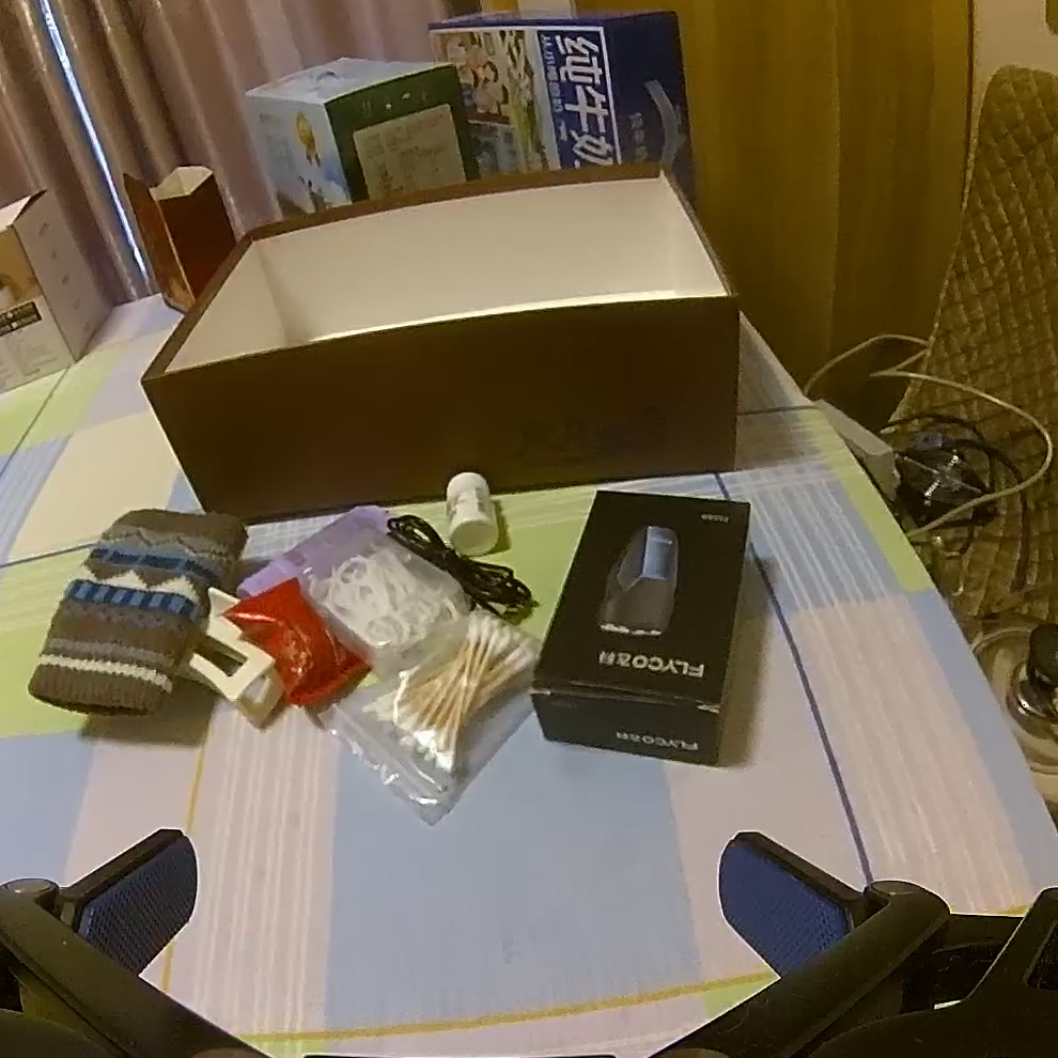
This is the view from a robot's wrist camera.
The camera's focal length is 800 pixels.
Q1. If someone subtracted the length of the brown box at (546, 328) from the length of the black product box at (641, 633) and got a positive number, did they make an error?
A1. yes

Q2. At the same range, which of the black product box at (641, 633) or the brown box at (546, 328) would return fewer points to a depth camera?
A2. the black product box

